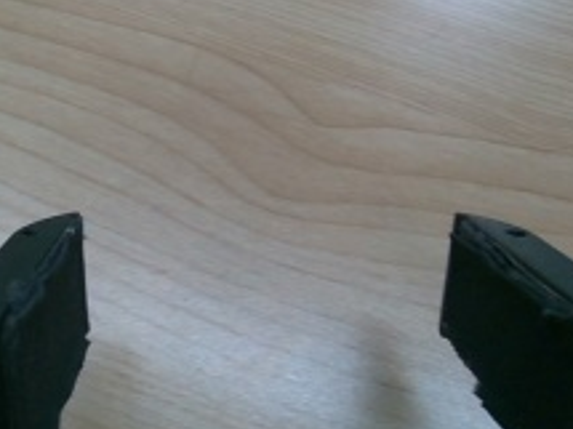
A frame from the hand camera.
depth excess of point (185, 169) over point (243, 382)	2.3 cm.
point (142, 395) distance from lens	11.6 cm.
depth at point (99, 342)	12.0 cm.
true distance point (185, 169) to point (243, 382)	5.4 cm.
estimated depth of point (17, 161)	13.9 cm.
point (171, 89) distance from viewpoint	15.5 cm.
